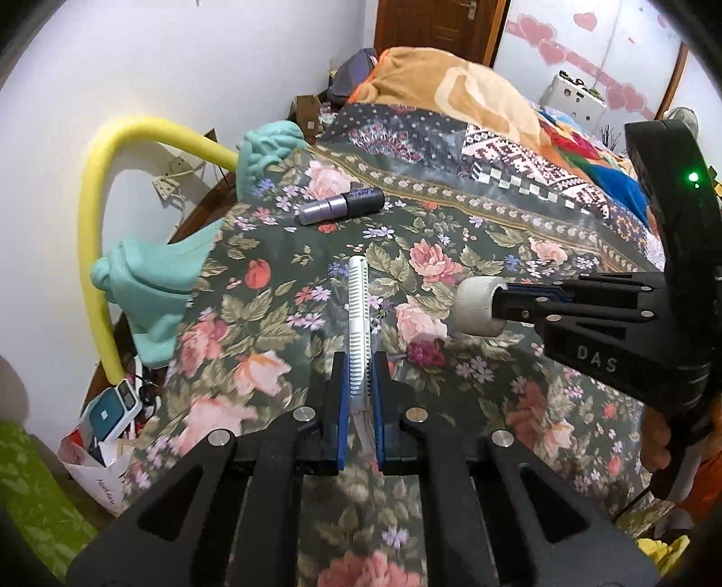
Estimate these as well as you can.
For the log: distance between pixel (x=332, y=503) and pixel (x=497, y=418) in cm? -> Roughly 12.2 cm.
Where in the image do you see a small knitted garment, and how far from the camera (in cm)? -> There isn't a small knitted garment in this view.
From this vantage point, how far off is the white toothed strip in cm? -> Roughly 13.3 cm.
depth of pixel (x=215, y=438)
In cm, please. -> Roughly 6.3 cm.
